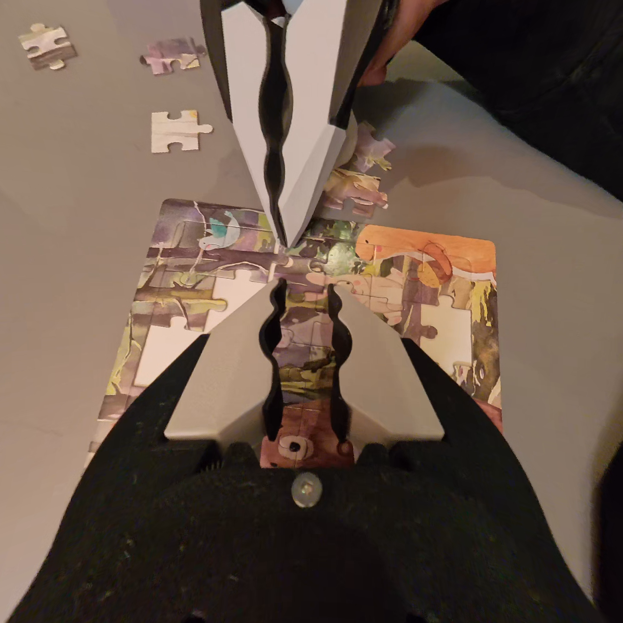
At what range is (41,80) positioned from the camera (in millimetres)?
188

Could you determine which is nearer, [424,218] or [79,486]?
[79,486]

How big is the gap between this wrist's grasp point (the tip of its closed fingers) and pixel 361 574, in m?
0.125

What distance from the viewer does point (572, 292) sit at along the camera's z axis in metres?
0.164

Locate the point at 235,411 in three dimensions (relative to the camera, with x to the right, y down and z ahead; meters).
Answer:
(-0.020, 0.026, 0.069)

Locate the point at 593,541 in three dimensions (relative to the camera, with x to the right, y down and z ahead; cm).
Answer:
(14.4, 11.7, 13.3)

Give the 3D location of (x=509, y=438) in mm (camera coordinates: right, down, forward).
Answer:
(109, 70, 144)

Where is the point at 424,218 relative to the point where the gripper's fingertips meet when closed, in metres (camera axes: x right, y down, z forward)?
(0.075, -0.047, 0.021)

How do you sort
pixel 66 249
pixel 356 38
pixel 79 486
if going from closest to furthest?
pixel 79 486 → pixel 356 38 → pixel 66 249

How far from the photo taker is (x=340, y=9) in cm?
9.2

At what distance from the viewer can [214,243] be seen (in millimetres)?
164

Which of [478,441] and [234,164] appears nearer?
[478,441]

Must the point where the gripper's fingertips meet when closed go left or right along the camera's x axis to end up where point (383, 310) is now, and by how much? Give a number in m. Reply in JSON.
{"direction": "right", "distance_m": 0.043}

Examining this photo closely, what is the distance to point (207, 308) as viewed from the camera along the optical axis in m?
0.155

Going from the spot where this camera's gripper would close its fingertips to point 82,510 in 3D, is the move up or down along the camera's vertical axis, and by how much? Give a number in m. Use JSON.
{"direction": "down", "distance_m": 0.053}

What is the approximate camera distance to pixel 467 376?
5.91 inches

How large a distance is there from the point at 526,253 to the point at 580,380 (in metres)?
0.081

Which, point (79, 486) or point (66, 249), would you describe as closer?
point (79, 486)

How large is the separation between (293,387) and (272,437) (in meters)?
0.027

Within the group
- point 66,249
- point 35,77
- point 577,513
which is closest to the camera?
point 577,513

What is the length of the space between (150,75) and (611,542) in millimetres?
397

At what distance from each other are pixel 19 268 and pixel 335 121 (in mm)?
198

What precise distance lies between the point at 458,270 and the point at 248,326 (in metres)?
0.138

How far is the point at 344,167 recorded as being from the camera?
0.591ft

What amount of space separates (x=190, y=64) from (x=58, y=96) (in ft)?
0.314

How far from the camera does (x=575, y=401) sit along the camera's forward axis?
149 millimetres

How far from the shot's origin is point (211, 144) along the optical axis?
0.181 m
